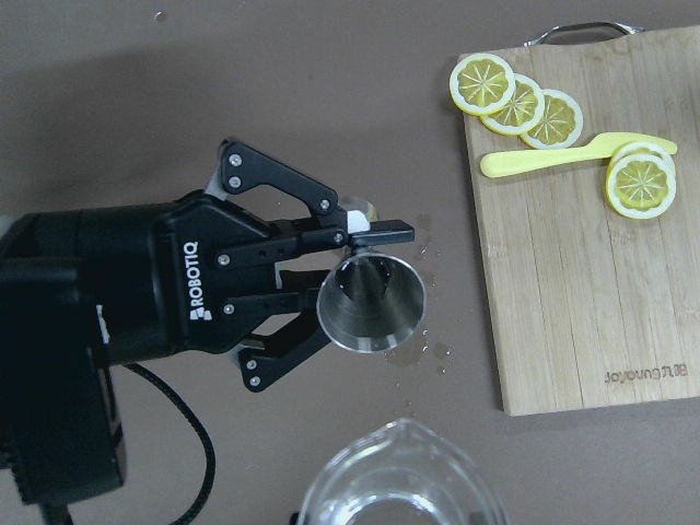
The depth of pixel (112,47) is 19.6 inches.
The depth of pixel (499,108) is 17.7 inches.
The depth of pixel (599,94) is 18.0 inches.
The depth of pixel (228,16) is 19.6 inches.
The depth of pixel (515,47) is 18.3 inches.
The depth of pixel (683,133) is 17.8 inches.
